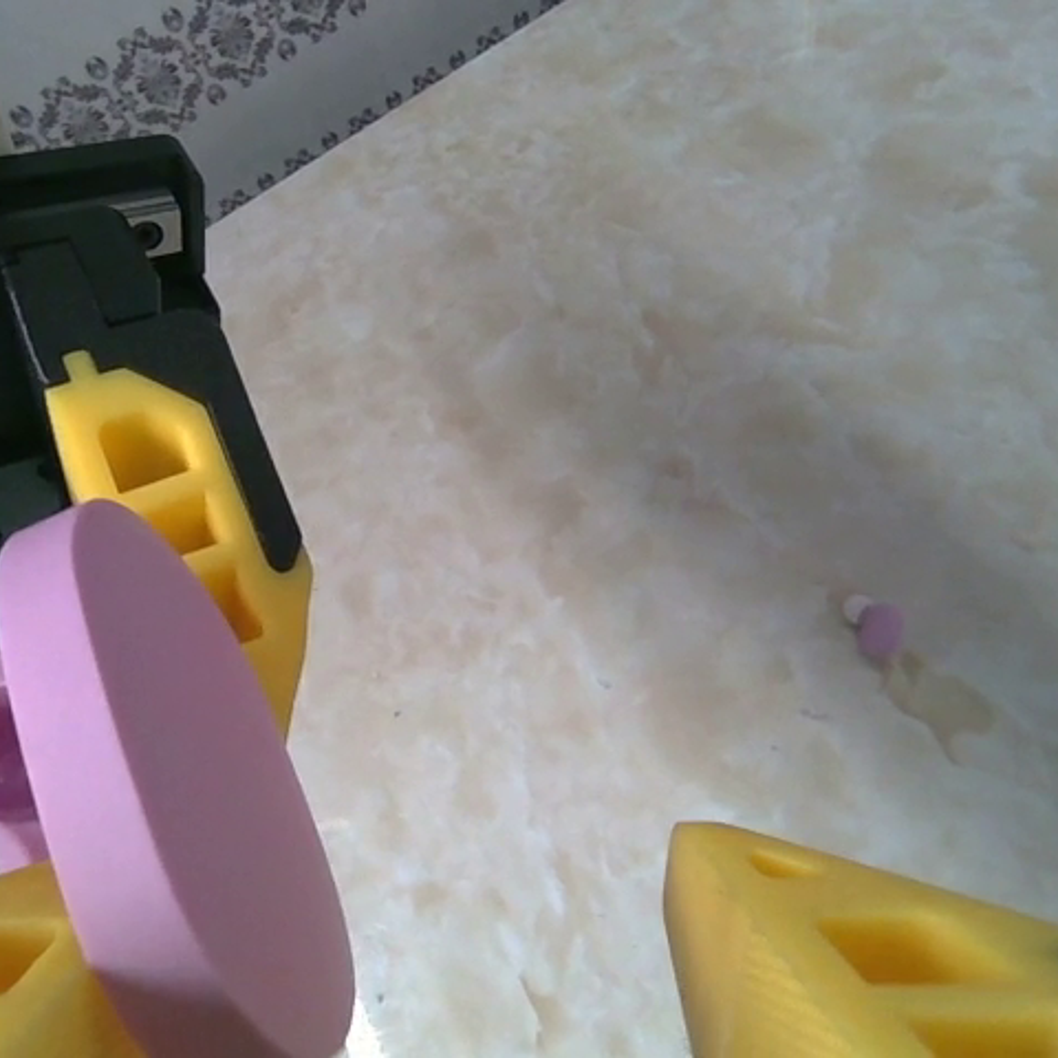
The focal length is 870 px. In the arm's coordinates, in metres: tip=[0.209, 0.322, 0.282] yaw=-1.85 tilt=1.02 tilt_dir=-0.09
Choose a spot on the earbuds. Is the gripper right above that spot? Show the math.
Earbuds: at (876, 633)
Spot straight below the gripper: (659, 997)
Offset right in the picture ≈ 0.104 m
Offset up in the picture ≈ 0.128 m
Picture right, in the arm's axes = (cos(yaw), sin(yaw)) = (cos(-1.85), sin(-1.85)) = (-0.276, -0.961)
Picture up, in the arm's axes = (-sin(yaw), cos(yaw)) = (0.961, -0.276)
Move = offset right * picture right + offset up * picture up = 0.104 * (-0.276, -0.961) + 0.128 * (0.961, -0.276) = (0.094, -0.135) m
Target = tip + move = (0.209, 0.322) + (0.094, -0.135) = (0.303, 0.187) m
Distance to move = sqrt(0.094^2 + (-0.135)^2) = 0.165 m
Lined up (within 0.02 m)? 0.165 >= 0.02, so no
